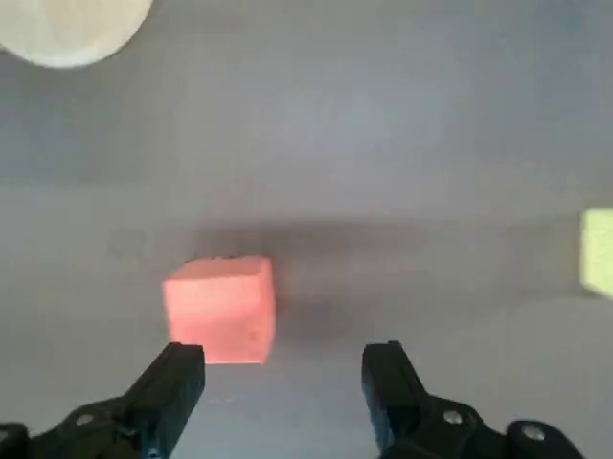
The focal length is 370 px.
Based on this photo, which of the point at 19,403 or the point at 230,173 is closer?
the point at 230,173

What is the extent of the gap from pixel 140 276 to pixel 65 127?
129mm

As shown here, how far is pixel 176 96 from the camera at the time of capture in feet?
0.910

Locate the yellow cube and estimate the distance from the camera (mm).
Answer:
(599, 251), 275 mm

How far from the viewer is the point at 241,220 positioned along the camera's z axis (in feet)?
0.951

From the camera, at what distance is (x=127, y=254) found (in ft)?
0.977

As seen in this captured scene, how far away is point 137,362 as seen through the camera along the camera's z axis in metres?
0.312

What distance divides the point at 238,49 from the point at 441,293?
9.53 inches

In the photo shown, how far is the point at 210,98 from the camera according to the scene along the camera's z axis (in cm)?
27.7

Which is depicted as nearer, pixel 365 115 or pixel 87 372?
pixel 365 115

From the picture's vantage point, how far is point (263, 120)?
0.278 m

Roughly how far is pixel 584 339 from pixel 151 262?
0.355 meters

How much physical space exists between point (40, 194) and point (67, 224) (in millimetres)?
31

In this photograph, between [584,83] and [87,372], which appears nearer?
[584,83]

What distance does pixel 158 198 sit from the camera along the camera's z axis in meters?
0.290

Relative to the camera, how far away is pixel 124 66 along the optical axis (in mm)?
276

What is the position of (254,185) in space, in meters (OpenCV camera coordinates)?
(-0.042, -0.037, 0.285)

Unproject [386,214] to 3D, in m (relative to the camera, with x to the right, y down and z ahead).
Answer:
(0.059, -0.014, 0.285)

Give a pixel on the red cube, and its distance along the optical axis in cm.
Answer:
(223, 308), 23.5 cm
